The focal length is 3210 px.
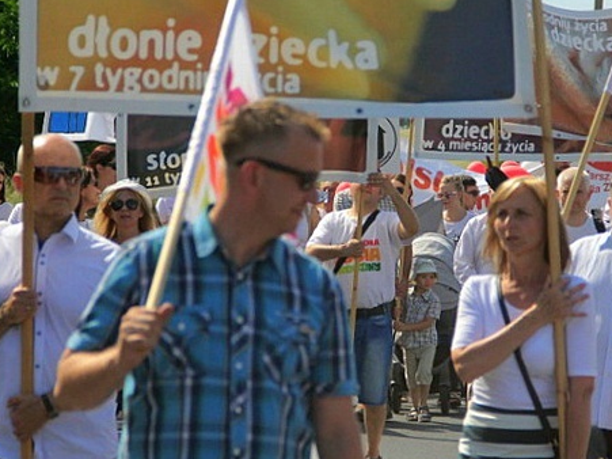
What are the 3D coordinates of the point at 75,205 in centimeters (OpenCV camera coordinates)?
(-75, -8, 1040)

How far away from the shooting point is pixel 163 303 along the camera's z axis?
660cm

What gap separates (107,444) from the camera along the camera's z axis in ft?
33.5

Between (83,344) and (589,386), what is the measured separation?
3.43 metres

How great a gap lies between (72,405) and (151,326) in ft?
1.54

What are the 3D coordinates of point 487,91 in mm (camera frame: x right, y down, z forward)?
(592, -449, 10463)

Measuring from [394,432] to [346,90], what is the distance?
13.5m

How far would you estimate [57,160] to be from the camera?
1035cm

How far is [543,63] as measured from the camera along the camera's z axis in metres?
10.4

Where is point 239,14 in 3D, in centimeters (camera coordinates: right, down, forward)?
(-15, -50, 748)

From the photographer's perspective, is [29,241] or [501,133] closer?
[29,241]

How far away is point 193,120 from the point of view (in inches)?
819

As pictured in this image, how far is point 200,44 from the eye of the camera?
10.2 m

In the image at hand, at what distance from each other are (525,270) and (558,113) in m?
15.4

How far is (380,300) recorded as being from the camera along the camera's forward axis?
65.2ft

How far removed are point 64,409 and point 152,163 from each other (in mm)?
14170

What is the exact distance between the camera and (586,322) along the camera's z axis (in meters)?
9.98

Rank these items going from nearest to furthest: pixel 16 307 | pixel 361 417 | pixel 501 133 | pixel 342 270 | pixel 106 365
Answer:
pixel 106 365 < pixel 16 307 < pixel 342 270 < pixel 361 417 < pixel 501 133

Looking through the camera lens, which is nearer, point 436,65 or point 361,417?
point 436,65

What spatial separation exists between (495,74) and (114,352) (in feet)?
13.5

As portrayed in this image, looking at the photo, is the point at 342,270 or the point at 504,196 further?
the point at 342,270

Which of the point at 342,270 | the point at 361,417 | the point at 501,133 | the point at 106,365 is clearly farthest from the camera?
the point at 501,133

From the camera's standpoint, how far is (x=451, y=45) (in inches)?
410
